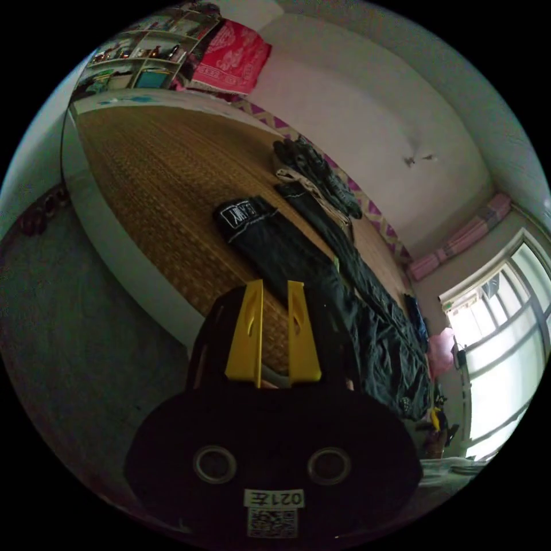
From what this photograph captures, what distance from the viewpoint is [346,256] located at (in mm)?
449

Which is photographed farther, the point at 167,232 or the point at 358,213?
the point at 358,213

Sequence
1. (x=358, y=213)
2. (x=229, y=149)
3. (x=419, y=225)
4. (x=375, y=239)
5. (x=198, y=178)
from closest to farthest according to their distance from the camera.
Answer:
(x=198, y=178) → (x=229, y=149) → (x=358, y=213) → (x=375, y=239) → (x=419, y=225)

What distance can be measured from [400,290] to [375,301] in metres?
0.71

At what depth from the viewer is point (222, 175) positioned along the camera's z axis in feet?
0.94

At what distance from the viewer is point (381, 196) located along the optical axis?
153.7cm

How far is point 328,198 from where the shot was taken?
0.55 meters

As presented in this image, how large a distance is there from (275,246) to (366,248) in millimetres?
681

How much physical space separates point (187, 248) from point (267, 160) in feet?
1.70

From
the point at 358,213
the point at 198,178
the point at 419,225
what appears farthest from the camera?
the point at 419,225

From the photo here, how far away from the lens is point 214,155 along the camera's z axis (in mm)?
316

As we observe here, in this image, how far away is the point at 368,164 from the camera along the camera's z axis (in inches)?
54.44

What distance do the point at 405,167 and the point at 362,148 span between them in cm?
54.7

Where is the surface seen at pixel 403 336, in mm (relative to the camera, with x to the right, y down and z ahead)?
(502, 226, 518)

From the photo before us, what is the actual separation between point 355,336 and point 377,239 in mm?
1330

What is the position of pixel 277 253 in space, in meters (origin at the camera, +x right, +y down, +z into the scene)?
(-0.003, -0.041, 0.248)

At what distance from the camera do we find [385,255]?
114.2 centimetres

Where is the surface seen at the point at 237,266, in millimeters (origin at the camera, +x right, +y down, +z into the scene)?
(-53, -18, 201)

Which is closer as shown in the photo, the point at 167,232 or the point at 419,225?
the point at 167,232

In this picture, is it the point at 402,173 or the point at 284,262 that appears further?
the point at 402,173

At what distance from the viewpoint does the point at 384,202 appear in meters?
1.57

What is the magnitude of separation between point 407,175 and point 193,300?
2.27m

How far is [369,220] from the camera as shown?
5.407 ft
